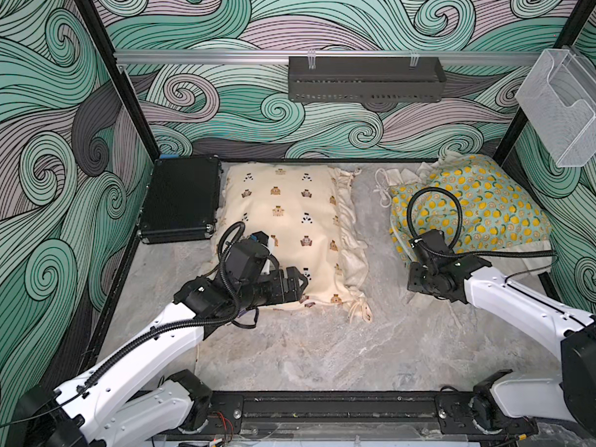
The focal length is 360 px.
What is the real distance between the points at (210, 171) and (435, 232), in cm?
73.3
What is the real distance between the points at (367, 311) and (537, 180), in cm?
66.2
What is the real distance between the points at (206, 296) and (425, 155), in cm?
95.5
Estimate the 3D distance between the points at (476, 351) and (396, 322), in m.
0.189
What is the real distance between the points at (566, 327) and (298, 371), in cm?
55.3
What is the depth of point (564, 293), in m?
0.959
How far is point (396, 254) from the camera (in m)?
0.999
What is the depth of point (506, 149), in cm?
121.1
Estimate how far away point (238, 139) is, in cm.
123.3
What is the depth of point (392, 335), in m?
0.862
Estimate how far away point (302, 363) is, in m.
0.820
